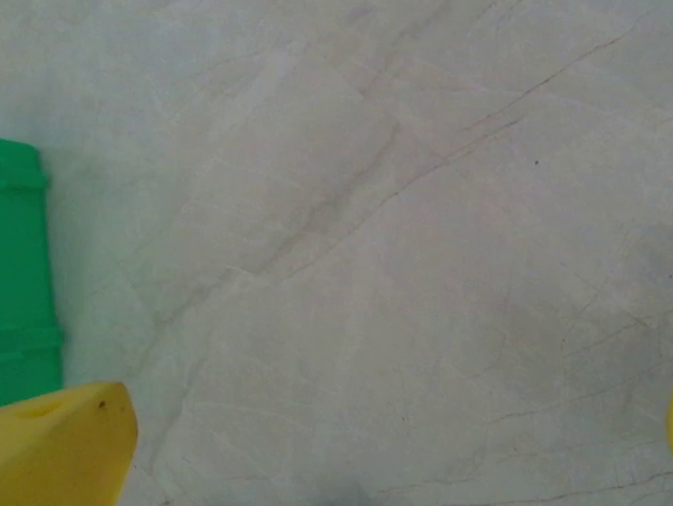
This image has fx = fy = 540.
(1) What is the separation between the fingertips and the green bin at 10,333? [m] Return JSON.
Solution: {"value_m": 0.247}
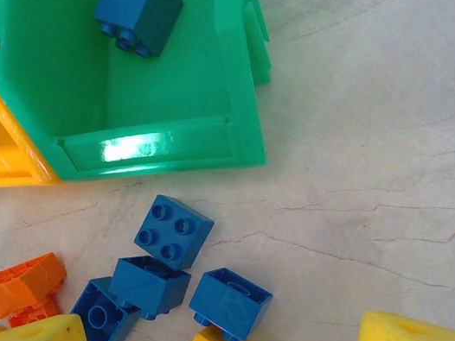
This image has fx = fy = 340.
(2) What is the separation between the fingertips and the small blue brick at 173,232? [m] Return JSON.
Solution: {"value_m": 0.097}
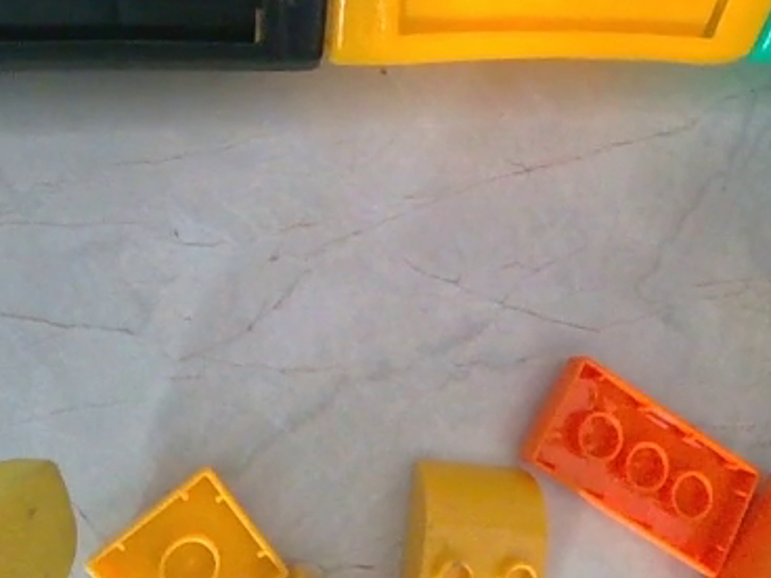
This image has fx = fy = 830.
(3) What is the separation between the fingertips and the square yellow brick at 185,574? [m] Return JSON.
Solution: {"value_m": 0.122}
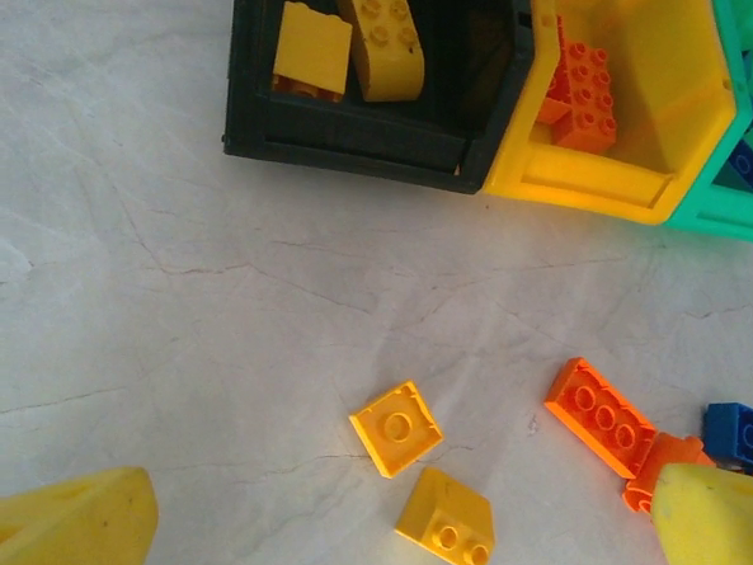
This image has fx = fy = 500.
(4) What is the separation between the fingertips and the orange plastic brick at 582,400? [m] Return JSON.
Solution: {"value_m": 0.199}
